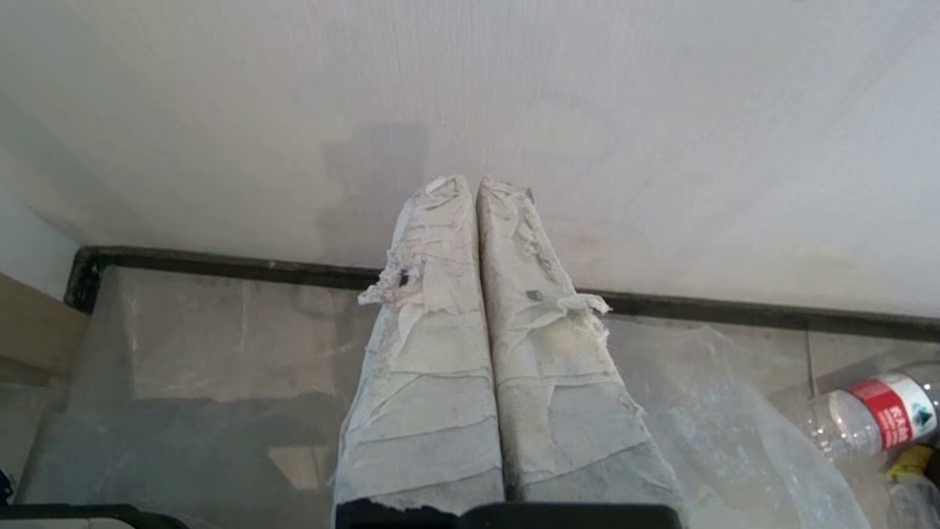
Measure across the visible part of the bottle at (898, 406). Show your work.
Real size ≈ 6.6 cm
Opposite edges: (887, 372), (910, 440)
Size in the image = √((910 − 887)² + (440 − 372)²) = 72 px
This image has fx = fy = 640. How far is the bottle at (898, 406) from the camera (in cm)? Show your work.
Distance from the camera = focal length × real size ÷ size in the image = 640 × 6.6 ÷ 72 = 58.7 cm
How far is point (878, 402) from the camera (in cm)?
61.8
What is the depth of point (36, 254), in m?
0.664
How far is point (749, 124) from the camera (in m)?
0.380
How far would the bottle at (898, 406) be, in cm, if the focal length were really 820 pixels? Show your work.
Distance from the camera = focal length × real size ÷ size in the image = 820 × 6.6 ÷ 72 = 75.2 cm
